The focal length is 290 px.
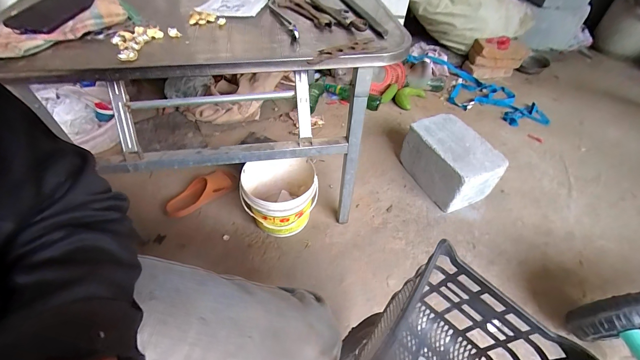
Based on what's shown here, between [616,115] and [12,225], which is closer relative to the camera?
[12,225]

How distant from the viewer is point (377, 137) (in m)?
1.228

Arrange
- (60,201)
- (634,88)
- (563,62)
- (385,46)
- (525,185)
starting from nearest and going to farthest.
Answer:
1. (60,201)
2. (385,46)
3. (525,185)
4. (634,88)
5. (563,62)

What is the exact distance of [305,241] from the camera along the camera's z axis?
35.03 inches

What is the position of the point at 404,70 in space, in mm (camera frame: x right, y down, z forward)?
(398, -515, 1360)

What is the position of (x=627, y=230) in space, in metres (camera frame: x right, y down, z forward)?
(0.943, 0.154, 0.888)

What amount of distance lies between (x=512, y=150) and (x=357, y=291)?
32.47 inches

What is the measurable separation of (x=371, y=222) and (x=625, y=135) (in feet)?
3.434

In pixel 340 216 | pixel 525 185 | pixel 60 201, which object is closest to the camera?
pixel 60 201

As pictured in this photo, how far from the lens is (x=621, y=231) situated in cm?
88.2

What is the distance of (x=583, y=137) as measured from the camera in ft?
3.623

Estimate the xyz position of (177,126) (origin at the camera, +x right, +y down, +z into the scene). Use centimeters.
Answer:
(-59.9, -22.5, 121.9)

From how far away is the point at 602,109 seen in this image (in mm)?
1191

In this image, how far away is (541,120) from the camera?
1180mm

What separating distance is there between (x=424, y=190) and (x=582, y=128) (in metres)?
0.732

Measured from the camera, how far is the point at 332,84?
1314mm

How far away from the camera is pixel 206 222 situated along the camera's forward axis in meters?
0.908

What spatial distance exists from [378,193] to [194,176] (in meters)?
0.621

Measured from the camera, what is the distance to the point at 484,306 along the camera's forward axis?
0.320 m

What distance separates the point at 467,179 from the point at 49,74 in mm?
913

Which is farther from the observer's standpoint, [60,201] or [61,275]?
[60,201]

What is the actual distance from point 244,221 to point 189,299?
618mm
